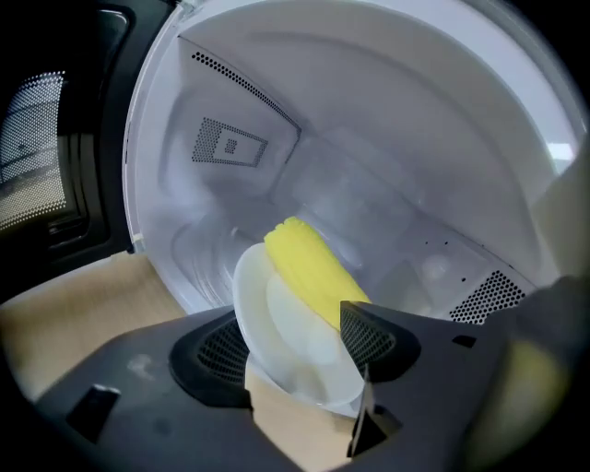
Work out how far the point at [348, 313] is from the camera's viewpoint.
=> 80 millimetres
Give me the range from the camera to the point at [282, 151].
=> 239 millimetres
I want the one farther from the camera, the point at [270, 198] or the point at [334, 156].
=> The point at [270, 198]
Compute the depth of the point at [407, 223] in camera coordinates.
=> 222 millimetres
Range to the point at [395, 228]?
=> 233 millimetres
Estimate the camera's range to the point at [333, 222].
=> 277 millimetres
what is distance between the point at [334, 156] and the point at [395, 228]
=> 179 millimetres
